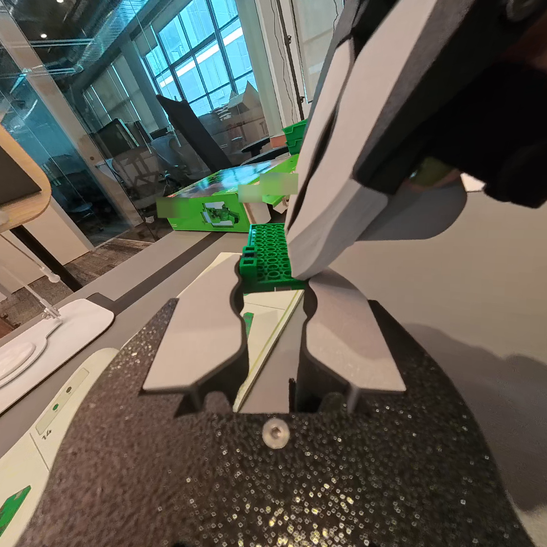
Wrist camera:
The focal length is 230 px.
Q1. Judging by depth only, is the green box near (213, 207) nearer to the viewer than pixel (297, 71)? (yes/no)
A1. yes

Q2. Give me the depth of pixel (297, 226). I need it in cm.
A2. 9.2 cm

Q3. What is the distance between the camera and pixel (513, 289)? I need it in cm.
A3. 18.9 cm

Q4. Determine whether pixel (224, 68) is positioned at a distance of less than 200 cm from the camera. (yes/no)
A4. no

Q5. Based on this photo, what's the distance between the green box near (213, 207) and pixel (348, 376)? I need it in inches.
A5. 16.8 in

